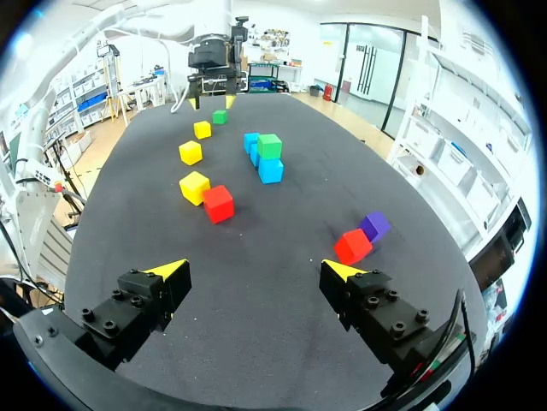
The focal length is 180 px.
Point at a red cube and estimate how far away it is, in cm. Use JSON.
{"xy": [217, 199], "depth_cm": 20.6}
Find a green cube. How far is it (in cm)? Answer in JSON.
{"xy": [270, 145], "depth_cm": 25.0}
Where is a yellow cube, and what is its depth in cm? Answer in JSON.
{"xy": [194, 183], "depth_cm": 22.2}
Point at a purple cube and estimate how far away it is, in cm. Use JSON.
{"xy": [374, 224], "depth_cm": 19.4}
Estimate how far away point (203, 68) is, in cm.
33.1
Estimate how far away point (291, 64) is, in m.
3.153
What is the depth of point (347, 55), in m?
2.589
